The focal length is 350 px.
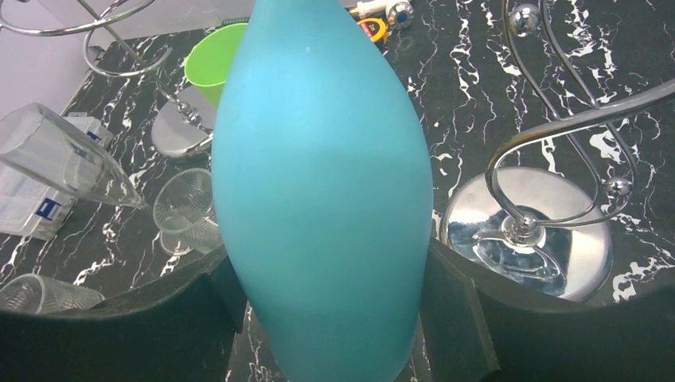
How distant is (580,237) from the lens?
12.02 inches

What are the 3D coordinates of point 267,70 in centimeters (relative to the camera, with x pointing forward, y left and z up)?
(8.0, 1.6, 2.9)

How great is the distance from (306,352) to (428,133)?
35.4 centimetres

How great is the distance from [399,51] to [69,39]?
2.443ft

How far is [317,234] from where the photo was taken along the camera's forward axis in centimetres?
8.5

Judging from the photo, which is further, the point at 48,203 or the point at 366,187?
the point at 48,203

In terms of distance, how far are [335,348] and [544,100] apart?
37.5 centimetres

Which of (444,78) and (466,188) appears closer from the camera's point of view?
(466,188)

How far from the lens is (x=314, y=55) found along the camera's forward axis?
79mm

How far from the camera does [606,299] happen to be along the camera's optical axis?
0.951 feet

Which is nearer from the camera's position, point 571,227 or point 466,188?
point 571,227

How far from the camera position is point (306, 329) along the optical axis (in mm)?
102

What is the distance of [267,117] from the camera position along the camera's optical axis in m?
0.080

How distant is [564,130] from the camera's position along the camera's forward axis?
0.191 metres

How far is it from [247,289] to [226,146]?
45 millimetres

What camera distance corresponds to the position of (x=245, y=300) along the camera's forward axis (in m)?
0.130

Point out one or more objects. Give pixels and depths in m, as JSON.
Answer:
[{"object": "blue bowl", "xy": [322, 191], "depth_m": 0.082}]

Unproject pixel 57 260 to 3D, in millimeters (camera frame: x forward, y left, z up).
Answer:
(480, 395, -93)
